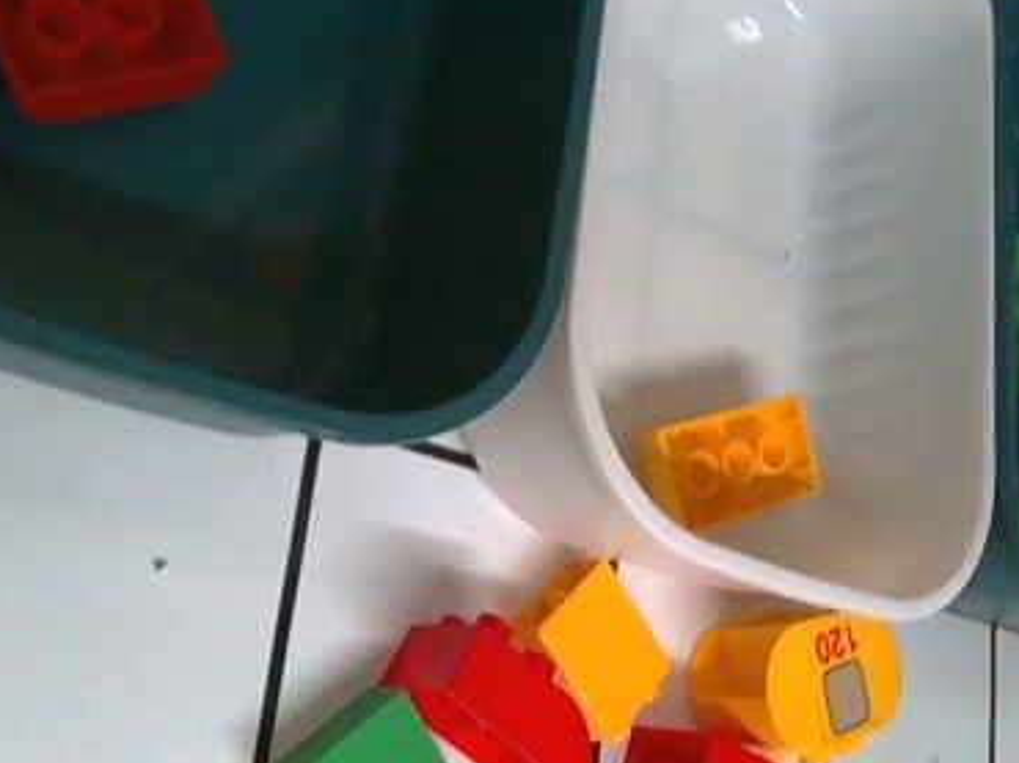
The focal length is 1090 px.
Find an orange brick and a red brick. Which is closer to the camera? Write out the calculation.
Orange brick: pixel (731, 464), depth ≈ 32.6 cm
Red brick: pixel (95, 20), depth ≈ 22.6 cm
Compare the depths: 22.6 < 32.6
Closer: red brick
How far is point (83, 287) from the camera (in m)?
0.238
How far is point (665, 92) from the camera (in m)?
0.357
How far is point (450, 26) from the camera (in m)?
0.294
